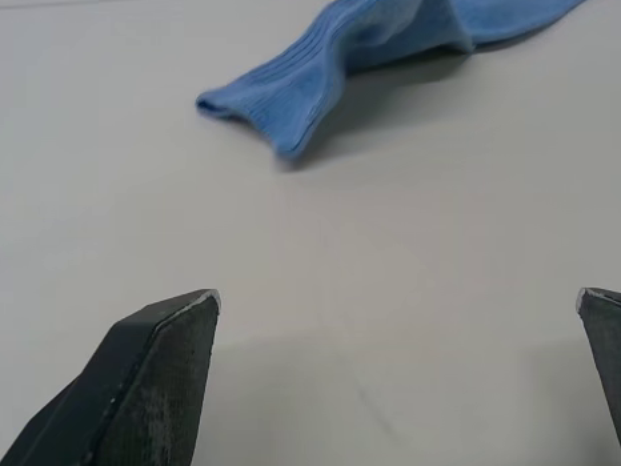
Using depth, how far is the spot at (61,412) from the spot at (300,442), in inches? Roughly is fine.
Approx. 2 in
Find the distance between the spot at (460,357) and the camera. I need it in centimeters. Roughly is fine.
Approx. 11 cm
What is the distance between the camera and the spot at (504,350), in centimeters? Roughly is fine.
Approx. 11 cm
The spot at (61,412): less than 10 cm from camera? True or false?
True
